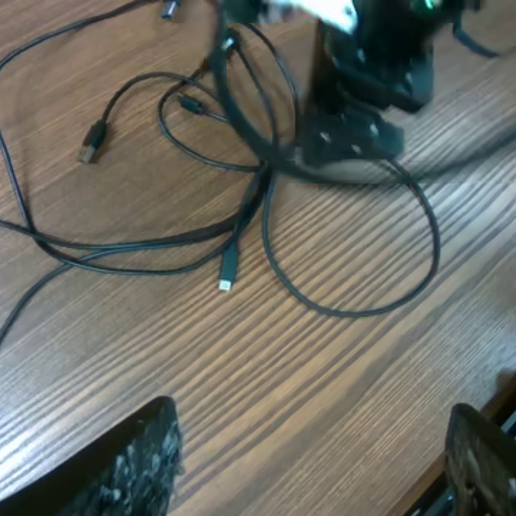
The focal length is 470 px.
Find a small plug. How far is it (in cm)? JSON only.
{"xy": [93, 141], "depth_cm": 34.2}
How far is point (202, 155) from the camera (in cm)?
36.3
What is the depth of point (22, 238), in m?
0.323
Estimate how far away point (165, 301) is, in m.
0.335
